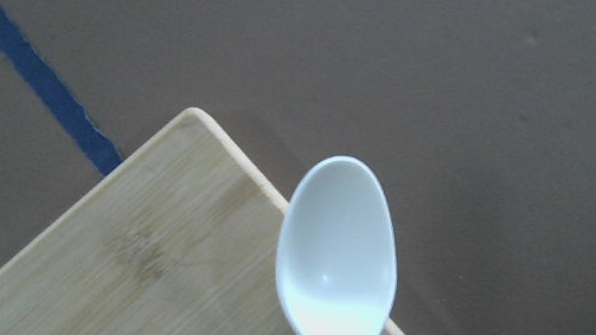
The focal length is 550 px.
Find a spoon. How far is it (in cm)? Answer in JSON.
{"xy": [335, 251], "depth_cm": 14.9}
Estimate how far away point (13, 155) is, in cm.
18.8
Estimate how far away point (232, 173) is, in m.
0.175
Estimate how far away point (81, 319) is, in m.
0.174
